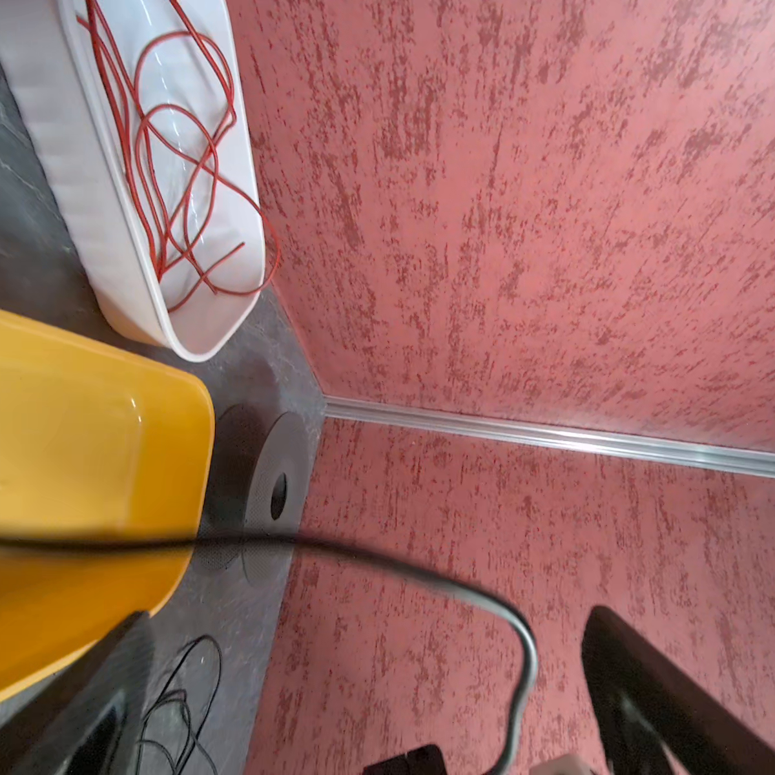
The vertical direction in the image that takes the gripper away from the white bowl seen at <43, 46> is down.
Sideways direction for the white bowl seen at <43, 46> to reach alignment with the gripper, in image terms: right.
